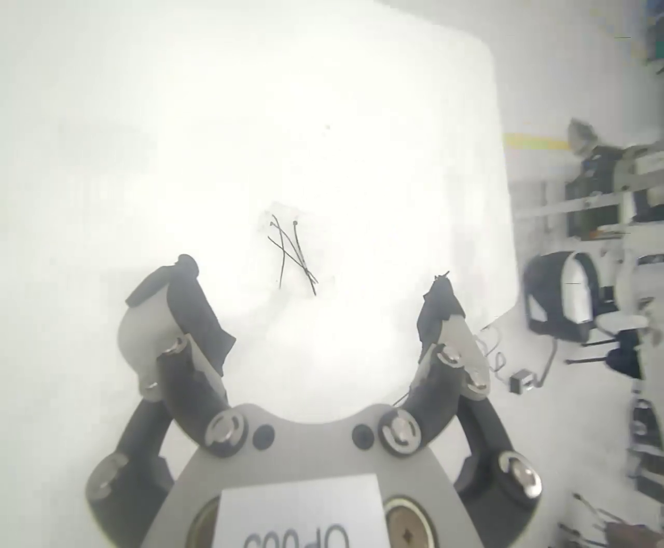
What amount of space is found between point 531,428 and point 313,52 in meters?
3.023

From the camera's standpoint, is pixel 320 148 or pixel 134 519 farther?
pixel 320 148

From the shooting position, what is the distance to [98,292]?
0.684ft

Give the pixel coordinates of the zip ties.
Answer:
(292, 253)

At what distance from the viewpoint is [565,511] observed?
91.22 inches

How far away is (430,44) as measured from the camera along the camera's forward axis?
0.413 meters

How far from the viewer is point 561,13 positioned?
213.6 cm

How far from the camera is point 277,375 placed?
0.947 feet

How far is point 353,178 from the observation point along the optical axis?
342mm

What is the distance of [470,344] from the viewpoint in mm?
91

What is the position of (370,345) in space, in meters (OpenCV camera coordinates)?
(0.079, 0.114, 0.357)

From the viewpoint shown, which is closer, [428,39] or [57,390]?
[57,390]

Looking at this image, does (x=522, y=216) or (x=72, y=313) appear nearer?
(x=72, y=313)

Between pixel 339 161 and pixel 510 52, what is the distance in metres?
2.520

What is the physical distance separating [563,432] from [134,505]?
3.645 metres

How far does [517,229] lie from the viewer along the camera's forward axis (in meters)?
1.859

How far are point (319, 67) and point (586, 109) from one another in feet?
12.433

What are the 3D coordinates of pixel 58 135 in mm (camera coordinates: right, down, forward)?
(-222, -117, 197)
